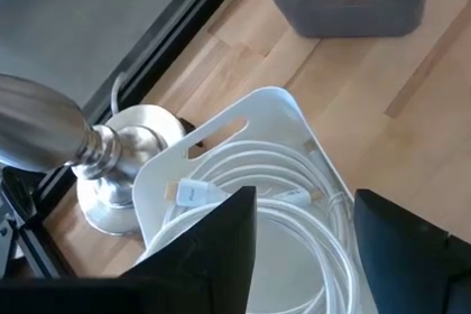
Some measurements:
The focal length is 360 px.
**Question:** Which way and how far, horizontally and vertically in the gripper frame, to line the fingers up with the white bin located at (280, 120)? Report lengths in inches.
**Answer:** You'd move 0.2 in left and 1.1 in down.

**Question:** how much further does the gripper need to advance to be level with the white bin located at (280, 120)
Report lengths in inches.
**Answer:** Around 7.0 in forward.

